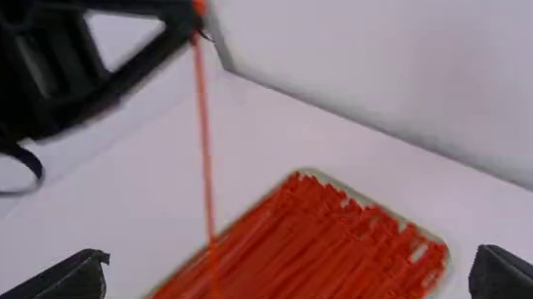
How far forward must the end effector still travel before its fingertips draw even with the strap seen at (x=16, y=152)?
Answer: 0.072 metres ahead.
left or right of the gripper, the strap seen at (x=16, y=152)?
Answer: left
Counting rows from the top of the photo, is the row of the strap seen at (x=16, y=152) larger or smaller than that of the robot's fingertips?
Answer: The row number is smaller for the strap seen at (x=16, y=152).
